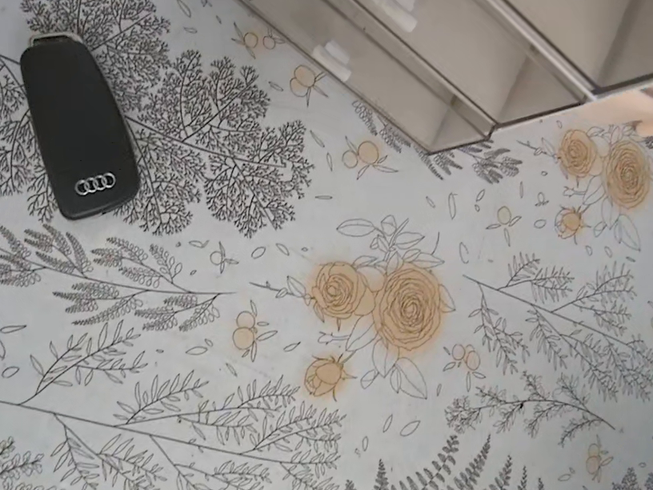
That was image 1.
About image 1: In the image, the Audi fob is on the left.
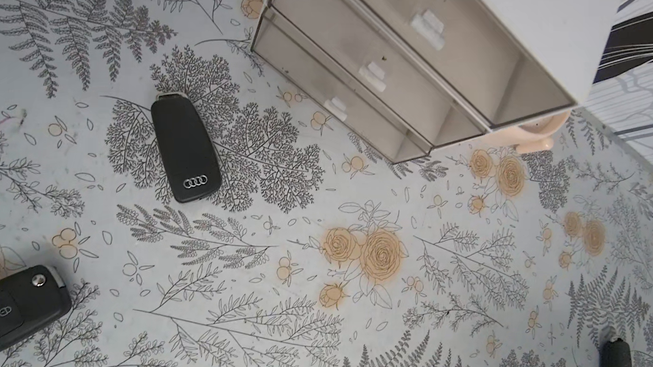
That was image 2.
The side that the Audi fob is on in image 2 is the left.
